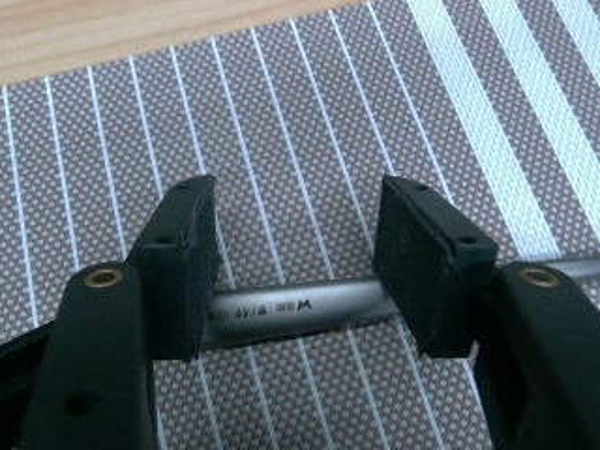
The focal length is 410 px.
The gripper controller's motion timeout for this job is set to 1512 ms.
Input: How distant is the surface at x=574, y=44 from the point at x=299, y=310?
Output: 0.120 meters
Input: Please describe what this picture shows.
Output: Two black gripper fingers are positioned around a slender, shiny grey metallic object with small dark markings, which lies on a striped woven mat over a light wooden surface.
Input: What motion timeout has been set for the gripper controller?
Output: 1512 ms
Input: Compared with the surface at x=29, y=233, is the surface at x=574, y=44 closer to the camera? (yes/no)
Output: No
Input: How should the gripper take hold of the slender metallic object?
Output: Grasp it gently but firmly, keeping it level.
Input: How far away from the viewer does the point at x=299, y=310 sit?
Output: 0.100 meters
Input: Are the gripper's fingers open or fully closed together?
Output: They are open.
